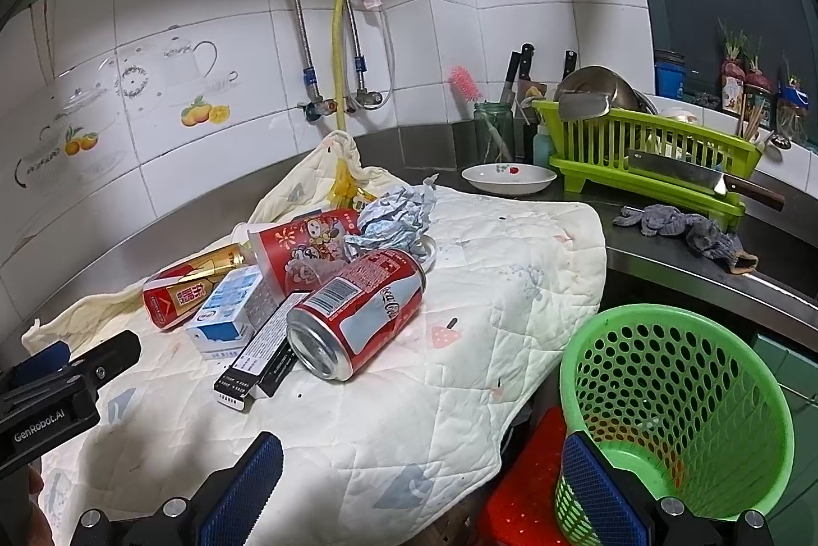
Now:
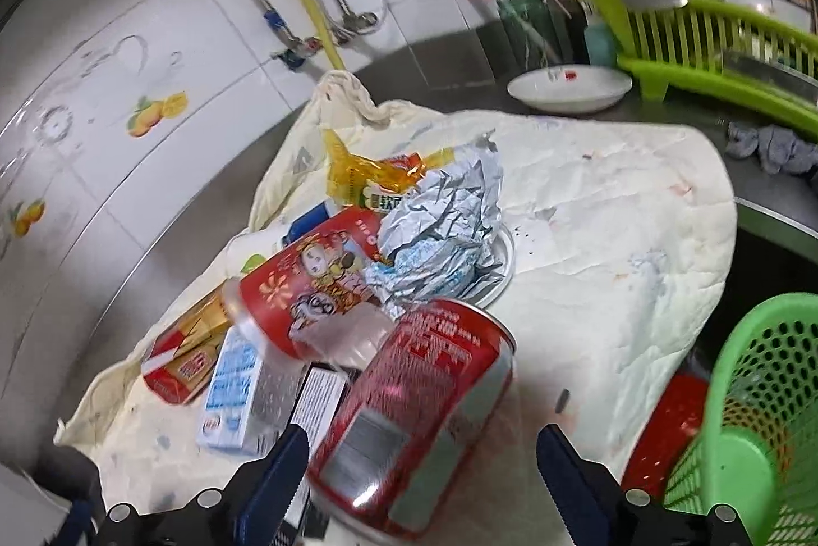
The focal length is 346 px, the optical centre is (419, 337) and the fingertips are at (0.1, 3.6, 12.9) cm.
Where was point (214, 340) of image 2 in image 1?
[214, 278]
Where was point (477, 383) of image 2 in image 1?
[402, 279]
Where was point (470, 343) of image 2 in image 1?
[401, 261]
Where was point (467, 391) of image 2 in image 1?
[396, 281]
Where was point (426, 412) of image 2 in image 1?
[371, 283]
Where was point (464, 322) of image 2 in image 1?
[399, 254]
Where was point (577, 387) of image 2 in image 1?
[463, 319]
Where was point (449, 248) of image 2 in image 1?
[398, 226]
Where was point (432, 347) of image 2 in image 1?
[380, 259]
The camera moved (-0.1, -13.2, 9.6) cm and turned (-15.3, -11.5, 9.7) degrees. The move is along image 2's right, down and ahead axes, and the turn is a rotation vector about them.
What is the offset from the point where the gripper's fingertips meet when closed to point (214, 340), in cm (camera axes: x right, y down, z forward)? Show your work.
In image 1: (214, 278)
Lens distortion: large, but it mostly cancels out here
Corrected for the turn = (214, 278) rotated by (15.3, 11.5, -9.7) degrees = (274, 217)
Parallax in y = 217 - 340 = -123 px
Pixels from centre = 217 - 337 = -120 px
Depth = (focal length * move down - pixels from centre * move ahead) / parallax = (346 * (-13.2) - (-120) * 9.6) / (-123) = (-4567.2 - (-1152)) / (-123) = -3415.2 / (-123) = 27.8 cm
Right of the camera ~ -18.8 cm
Down from the camera ~ 0.2 cm
From the fingertips = (right, down, depth) - fingertips = (-18.8, 0.2, 27.8) - (0.1, 3.6, 12.9) = (-18.9, -3.4, 14.9) cm
Would closing now pinch that exact spot? no
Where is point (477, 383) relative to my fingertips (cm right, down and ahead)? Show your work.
In image 1: (402, 279)
Lens distortion: small
Corrected for the turn = (402, 279) rotated by (15.3, 11.5, -9.7) degrees = (455, 174)
Parallax in y = 174 - 383 = -209 px
Pixels from centre = 174 - 337 = -163 px
Depth = (focal length * move down - pixels from centre * move ahead) / parallax = (346 * (-13.2) - (-163) * 9.6) / (-209) = (-4567.2 - (-1564.8)) / (-209) = -3002.4 / (-209) = 14.4 cm
Right of the camera = (x - centre x) * depth / focal length = (477 - 419) * 14.4 / 346 = 2.4 cm
Down from the camera = (y - centre y) * depth / focal length = (383 - 337) * 14.4 / 346 = 1.9 cm
From the fingertips = (right, down, depth) - fingertips = (2.4, 1.9, 14.4) - (0.1, 3.6, 12.9) = (2.3, -1.7, 1.5) cm
Would closing now pinch that exact spot? no
